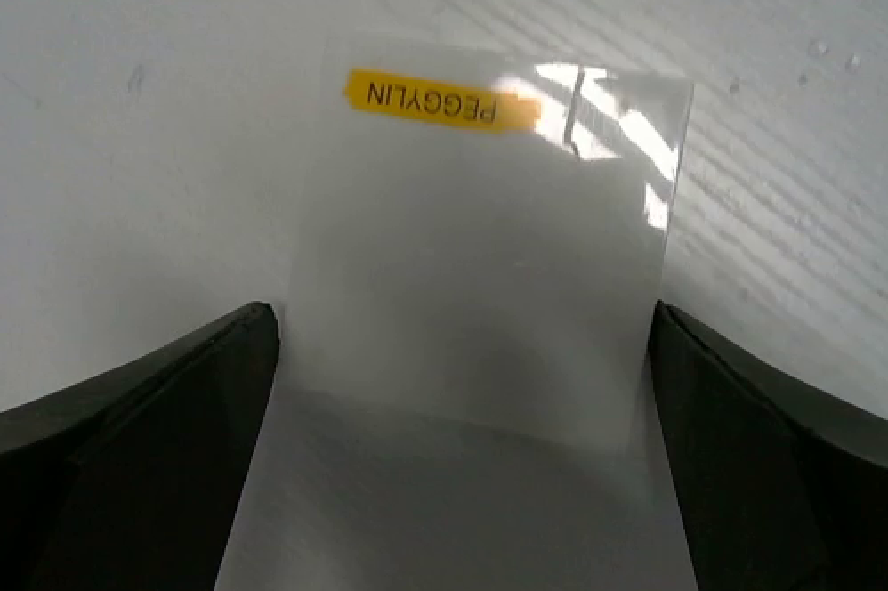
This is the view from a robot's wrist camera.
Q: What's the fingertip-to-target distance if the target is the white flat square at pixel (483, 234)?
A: 1.9 centimetres
